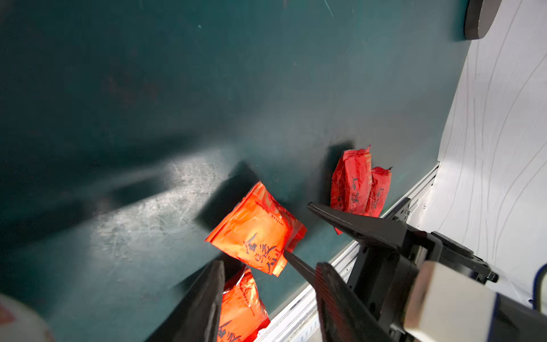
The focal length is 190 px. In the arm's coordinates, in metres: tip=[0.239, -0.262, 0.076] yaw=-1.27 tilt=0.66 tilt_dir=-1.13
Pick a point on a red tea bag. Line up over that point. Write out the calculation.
Red tea bag: pixel (259, 230)
Going straight down, the gripper lands at: (228, 223)
Error right in the picture ≈ 0.022 m
Error up in the picture ≈ -0.015 m
Picture right, in the arm's axes = (cos(yaw), sin(yaw)) = (cos(-1.27), sin(-1.27)) = (0.296, -0.955)
Picture up, in the arm's axes = (-sin(yaw), cos(yaw)) = (0.955, 0.296)
Move = error right × picture right + error up × picture up = 0.022 × (0.296, -0.955) + (-0.015) × (0.955, 0.296) = (-0.008, -0.025) m
Target = tip + move = (0.239, -0.262) + (-0.008, -0.025) = (0.231, -0.287) m
Length of the move = √((-0.008)² + (-0.025)²) = 0.026 m
Lined up to begin with (within 0.02 m)? 0.026 ≥ 0.02, so no
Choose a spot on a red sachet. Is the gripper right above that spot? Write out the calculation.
Red sachet: pixel (352, 176)
Going straight down, the gripper lands at: (228, 223)
Error right in the picture ≈ 0.149 m
Error up in the picture ≈ -0.009 m, after correcting for the viewing angle (in raw pixels, the point is above the landing spot)
Picture right, in the arm's axes = (cos(yaw), sin(yaw)) = (cos(-1.27), sin(-1.27)) = (0.296, -0.955)
Picture up, in the arm's axes = (-sin(yaw), cos(yaw)) = (0.955, 0.296)
Move = error right × picture right + error up × picture up = 0.149 × (0.296, -0.955) + (-0.009) × (0.955, 0.296) = (0.036, -0.145) m
Target = tip + move = (0.239, -0.262) + (0.036, -0.145) = (0.275, -0.407) m
Length of the move = √(0.036² + (-0.145)²) = 0.149 m
Lined up (within 0.02 m)? 0.149 ≥ 0.02, so no
